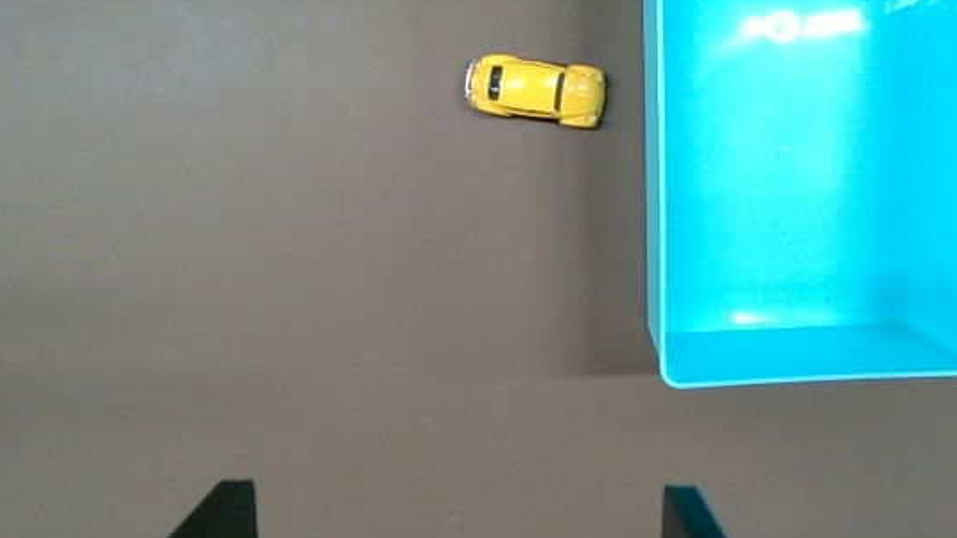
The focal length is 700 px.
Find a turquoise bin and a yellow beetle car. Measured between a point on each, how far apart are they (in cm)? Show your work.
Turquoise bin: pixel (836, 47), depth ~ 55.8 cm
Yellow beetle car: pixel (504, 85), depth ~ 53.4 cm
Offset across the image ~ 27.1 cm
Depth offset = 55.8 - 53.4 = 2.4 cm
Straight-line distance = sqrt(offset across the image**2 + depth offset**2) = sqrt(27.1**2 + 2.4**2) = 27.2 cm
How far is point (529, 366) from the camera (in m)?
0.60
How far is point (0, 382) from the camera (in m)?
0.61
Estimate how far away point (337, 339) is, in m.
0.60
